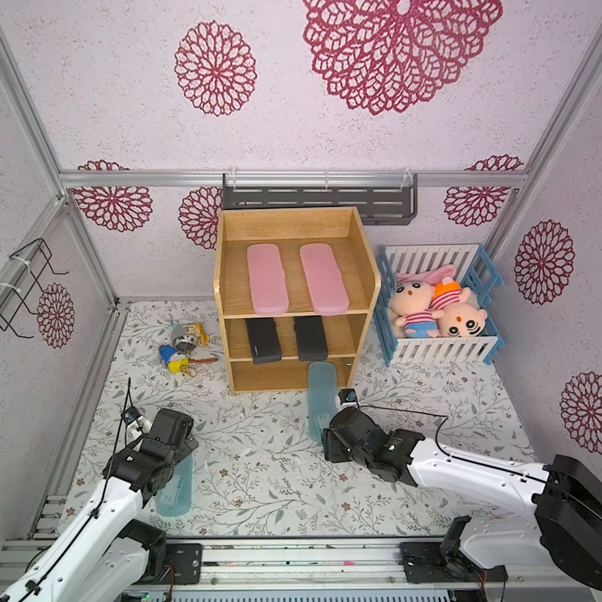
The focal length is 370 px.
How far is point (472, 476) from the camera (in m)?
0.511
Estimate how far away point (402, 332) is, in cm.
104.9
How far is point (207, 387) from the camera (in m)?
1.029
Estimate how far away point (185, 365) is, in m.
1.045
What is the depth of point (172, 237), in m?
1.100
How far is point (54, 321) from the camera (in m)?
0.971
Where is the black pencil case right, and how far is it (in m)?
(312, 326), 0.925 m
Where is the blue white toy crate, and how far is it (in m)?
(477, 271), 1.154 m
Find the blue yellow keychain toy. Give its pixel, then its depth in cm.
(177, 362), 102.8 cm
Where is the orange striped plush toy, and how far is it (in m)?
(457, 315), 1.010 m
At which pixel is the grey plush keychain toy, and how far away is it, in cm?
(183, 342), 105.5 cm
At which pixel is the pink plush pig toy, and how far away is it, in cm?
(411, 296), 103.5 cm
